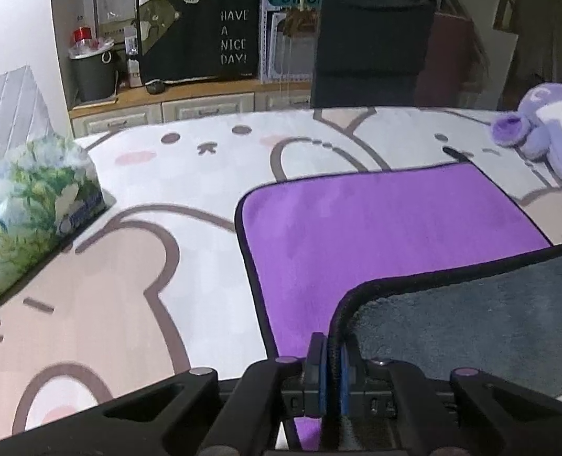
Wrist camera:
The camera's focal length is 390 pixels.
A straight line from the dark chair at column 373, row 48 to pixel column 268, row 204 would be 93.4 centimetres long.
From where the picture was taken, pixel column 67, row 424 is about 6.6 centimetres away.
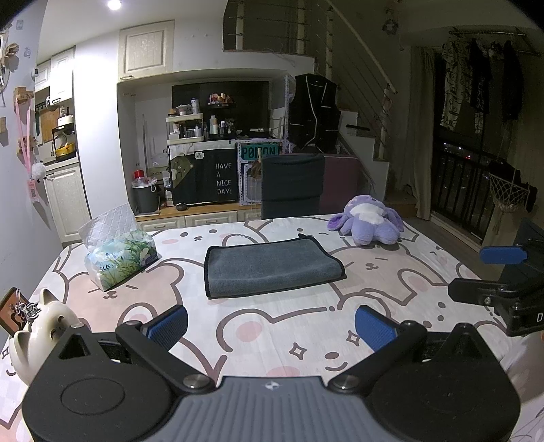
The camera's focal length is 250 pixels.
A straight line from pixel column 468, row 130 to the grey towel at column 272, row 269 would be 290.1 centimetres long.
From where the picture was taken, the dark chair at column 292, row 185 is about 143.9 centimetres away.
